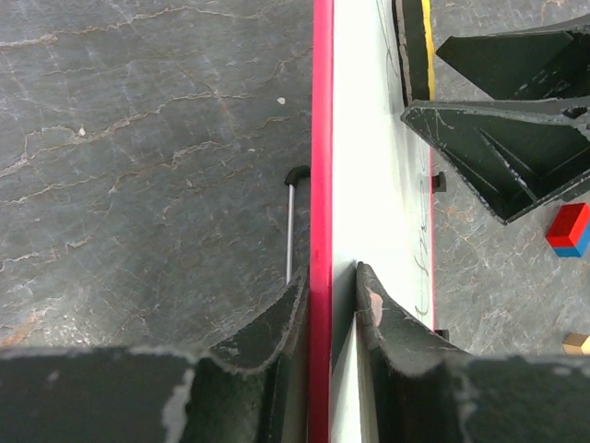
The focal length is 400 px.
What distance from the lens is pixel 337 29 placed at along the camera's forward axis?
0.13 m

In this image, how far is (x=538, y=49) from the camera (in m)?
0.22

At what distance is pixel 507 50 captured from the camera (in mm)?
232

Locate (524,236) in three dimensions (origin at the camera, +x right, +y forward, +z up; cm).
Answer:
(28.9, 47.3, -1.9)

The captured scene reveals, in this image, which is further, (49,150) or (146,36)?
(146,36)

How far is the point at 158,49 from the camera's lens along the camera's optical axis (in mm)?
324

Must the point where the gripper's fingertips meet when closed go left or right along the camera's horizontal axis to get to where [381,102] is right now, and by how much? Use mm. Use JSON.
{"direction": "right", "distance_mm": 28}

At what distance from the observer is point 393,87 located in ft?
0.73

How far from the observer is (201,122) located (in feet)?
1.09

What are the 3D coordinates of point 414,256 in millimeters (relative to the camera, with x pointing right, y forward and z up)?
(80, 259, -23)

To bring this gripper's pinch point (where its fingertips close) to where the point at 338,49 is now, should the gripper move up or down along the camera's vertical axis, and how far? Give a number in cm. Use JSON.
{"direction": "up", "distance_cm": 7.7}

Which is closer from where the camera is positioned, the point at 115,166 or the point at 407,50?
the point at 407,50

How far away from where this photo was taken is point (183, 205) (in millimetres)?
321

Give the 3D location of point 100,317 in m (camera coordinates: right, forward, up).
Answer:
(-0.134, 0.293, -0.067)

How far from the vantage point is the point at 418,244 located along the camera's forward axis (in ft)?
0.92

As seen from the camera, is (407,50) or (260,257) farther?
(260,257)

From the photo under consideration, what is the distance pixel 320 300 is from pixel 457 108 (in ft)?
0.42

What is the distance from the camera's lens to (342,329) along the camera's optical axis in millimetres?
87

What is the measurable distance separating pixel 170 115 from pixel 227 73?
0.06 metres

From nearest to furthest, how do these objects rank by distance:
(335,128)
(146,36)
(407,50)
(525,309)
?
(335,128)
(407,50)
(146,36)
(525,309)

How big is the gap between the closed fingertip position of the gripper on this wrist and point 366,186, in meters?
0.04

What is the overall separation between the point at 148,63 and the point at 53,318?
196 millimetres

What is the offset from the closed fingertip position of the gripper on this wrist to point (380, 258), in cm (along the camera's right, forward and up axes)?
(2.3, 2.5, 0.3)

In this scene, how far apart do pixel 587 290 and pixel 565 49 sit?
0.44 m

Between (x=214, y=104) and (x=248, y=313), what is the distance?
173 mm

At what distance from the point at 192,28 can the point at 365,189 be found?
0.26m

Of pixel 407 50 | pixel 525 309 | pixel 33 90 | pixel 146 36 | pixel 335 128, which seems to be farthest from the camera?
pixel 525 309
